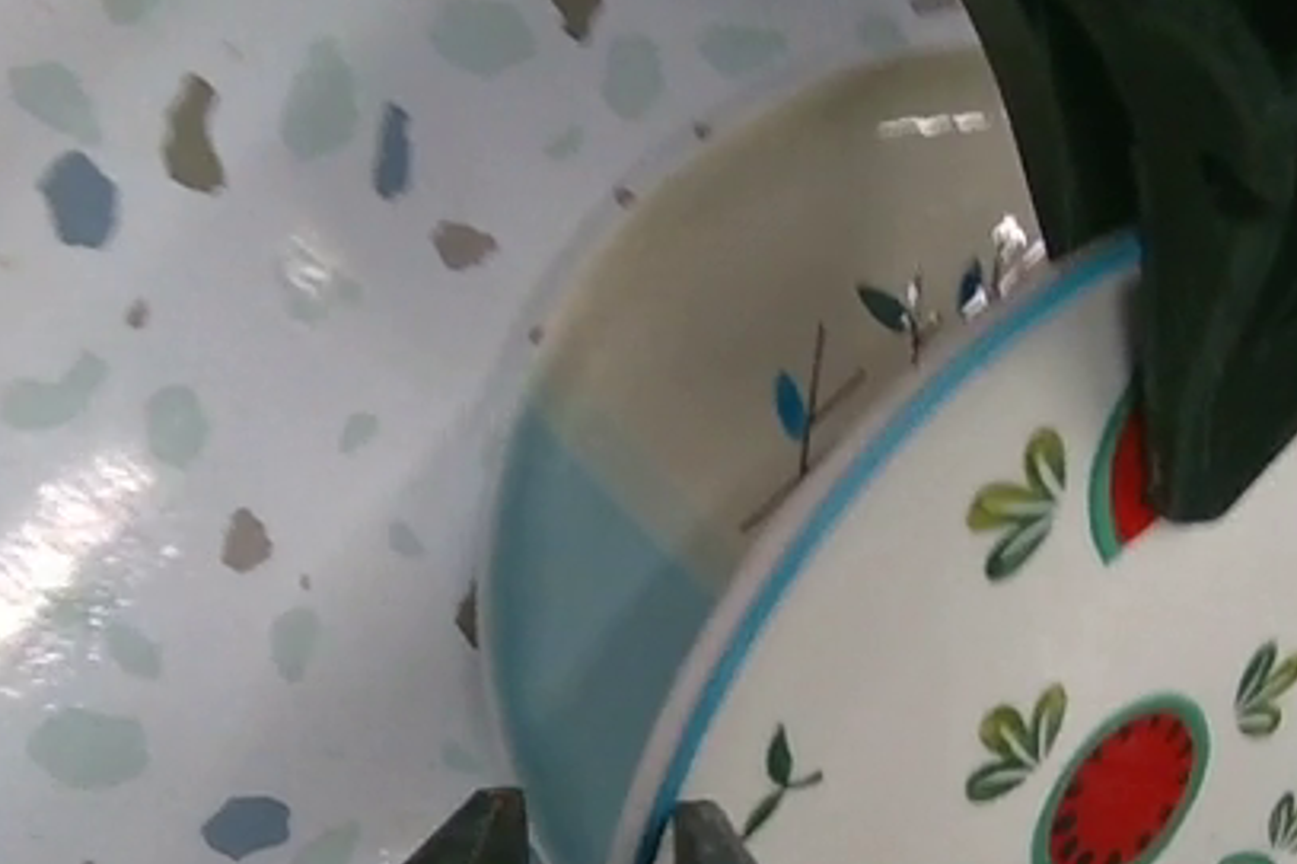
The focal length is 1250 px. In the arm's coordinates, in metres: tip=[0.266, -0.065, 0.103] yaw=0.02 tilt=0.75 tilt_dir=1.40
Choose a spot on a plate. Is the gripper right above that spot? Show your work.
Plate: at (760, 288)
Going straight down, the gripper lands at: (532, 690)
Error right in the image ~ 0.043 m
Error up in the image ~ 0.076 m
Image right, in the arm's axes = (cos(yaw), sin(yaw)) = (cos(0.02), sin(0.02)) = (1.000, 0.020)
Image up, in the arm's axes = (-sin(yaw), cos(yaw)) = (-0.020, 1.000)
Move = error right * image right + error up * image up = 0.043 * (1.000, 0.020) + 0.076 * (-0.020, 1.000) = (0.041, 0.077) m
New position = tip + move = (0.266, -0.065) + (0.041, 0.077) = (0.307, 0.012) m
Length of the move = sqrt(0.041**2 + 0.077**2) = 0.087 m
Lined up (within 0.02 m)? 0.087 >= 0.02, so no
